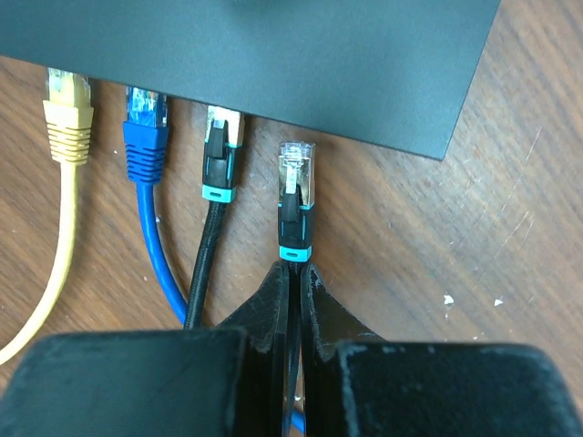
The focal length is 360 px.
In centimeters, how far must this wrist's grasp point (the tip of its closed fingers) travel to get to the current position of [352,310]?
3.2

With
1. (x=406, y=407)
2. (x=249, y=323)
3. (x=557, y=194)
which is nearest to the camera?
(x=406, y=407)

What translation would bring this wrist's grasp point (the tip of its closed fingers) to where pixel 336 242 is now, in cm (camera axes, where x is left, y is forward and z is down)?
(-1.7, -0.4, -1.0)

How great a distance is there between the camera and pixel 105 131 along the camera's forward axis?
142 mm

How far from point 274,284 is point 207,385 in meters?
0.082

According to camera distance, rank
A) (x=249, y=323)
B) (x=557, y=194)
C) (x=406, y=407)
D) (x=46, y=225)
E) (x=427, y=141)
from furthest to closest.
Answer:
(x=46, y=225) > (x=557, y=194) > (x=427, y=141) > (x=249, y=323) > (x=406, y=407)

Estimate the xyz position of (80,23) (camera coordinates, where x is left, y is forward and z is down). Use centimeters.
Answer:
(6.6, 10.7, -6.1)

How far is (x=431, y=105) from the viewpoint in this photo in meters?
0.100

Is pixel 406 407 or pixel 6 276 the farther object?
pixel 6 276

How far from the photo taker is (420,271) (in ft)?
0.478

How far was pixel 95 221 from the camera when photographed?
15.6 centimetres

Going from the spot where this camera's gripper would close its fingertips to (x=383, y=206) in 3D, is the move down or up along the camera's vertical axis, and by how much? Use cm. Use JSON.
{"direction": "up", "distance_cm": 2.5}

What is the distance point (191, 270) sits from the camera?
0.520 ft

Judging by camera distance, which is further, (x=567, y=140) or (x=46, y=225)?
(x=46, y=225)

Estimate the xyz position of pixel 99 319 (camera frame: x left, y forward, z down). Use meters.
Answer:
(0.098, 0.174, 0.047)

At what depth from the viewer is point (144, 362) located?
0.032 meters

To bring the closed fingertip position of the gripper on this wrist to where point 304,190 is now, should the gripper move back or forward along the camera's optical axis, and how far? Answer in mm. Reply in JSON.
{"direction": "back", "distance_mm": 25}

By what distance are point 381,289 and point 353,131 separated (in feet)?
0.239

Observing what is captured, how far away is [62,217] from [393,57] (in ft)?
0.459

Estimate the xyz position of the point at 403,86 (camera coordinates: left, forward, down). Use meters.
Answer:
(-0.029, 0.100, -0.038)

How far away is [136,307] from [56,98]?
95mm

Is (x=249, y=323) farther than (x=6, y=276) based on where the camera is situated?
No

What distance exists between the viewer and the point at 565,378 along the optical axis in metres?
0.154

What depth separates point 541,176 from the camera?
128 mm

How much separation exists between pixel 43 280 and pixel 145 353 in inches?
6.97

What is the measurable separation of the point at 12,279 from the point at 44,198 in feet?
0.165

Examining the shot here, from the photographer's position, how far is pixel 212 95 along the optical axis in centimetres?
10.9
